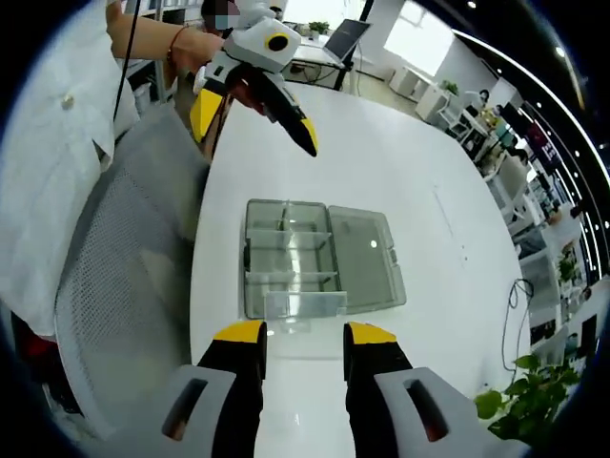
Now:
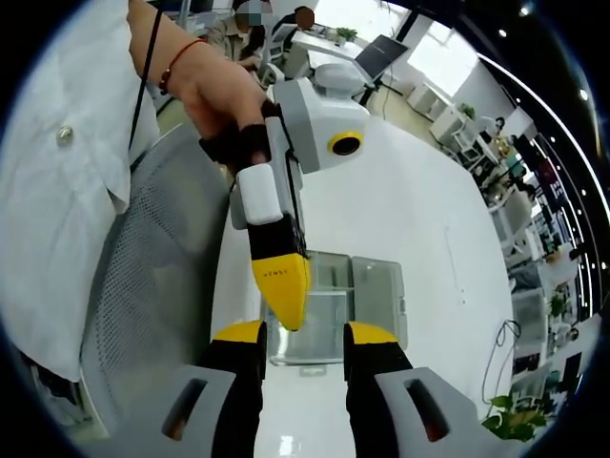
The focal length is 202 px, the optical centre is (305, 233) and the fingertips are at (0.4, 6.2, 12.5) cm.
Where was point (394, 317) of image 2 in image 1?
[386, 269]
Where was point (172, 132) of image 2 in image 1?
[151, 113]
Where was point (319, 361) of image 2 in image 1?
[305, 319]
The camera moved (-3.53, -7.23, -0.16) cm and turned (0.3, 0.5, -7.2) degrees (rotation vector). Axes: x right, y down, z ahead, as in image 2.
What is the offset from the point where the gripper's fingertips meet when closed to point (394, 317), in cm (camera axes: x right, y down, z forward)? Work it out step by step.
Match in image 1: (386, 269)
Lens distortion: too large to triangulate
Depth by eye ~ 30.9 cm
Right of the camera ~ 15.5 cm
Down from the camera ~ 14.8 cm
Offset = (right, down, depth) - fingertips = (15.5, 14.8, 30.9) - (0.4, 6.2, 12.5) = (15.1, 8.6, 18.4) cm
Is that point where the fingertips would close? no
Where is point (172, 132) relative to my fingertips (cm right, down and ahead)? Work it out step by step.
Match in image 1: (151, 113)
Lens distortion: too large to triangulate
Depth by eye ~ 18.8 cm
Right of the camera ~ -16.6 cm
Down from the camera ~ -12.6 cm
Offset = (right, down, depth) - fingertips = (-16.6, -12.6, 18.8) - (0.4, 6.2, 12.5) = (-17.0, -18.8, 6.3) cm
Is that point where the fingertips would close? no
